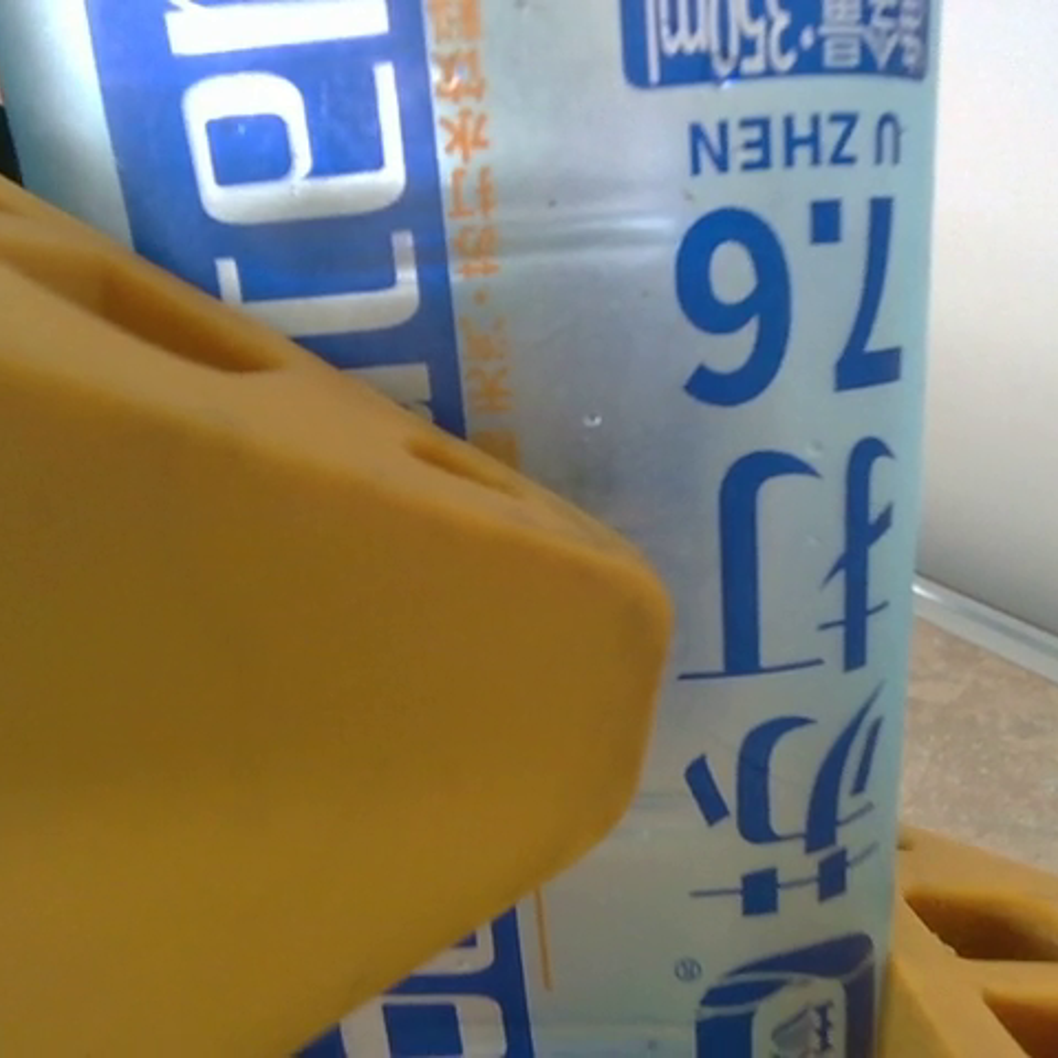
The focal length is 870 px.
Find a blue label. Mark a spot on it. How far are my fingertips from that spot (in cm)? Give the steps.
Where the fingertips would meet: at (552, 836), depth ≈ 9.4 cm
Blue label: at (679, 42), depth ≈ 4.6 cm
Forward = object depth - fingertip depth = 4.6 - 9.4 = -4.8 cm
Right of the fingertips ≈ 0.6 cm
Down from the fingertips ≈ -6.0 cm
Total distance = √(forward² + right² + down²) = √((-4.8)² + 0.6² + (-6.0)²) = 7.7 cm
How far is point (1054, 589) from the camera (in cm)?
61.1
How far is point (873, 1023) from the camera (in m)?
0.062
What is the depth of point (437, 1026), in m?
0.061
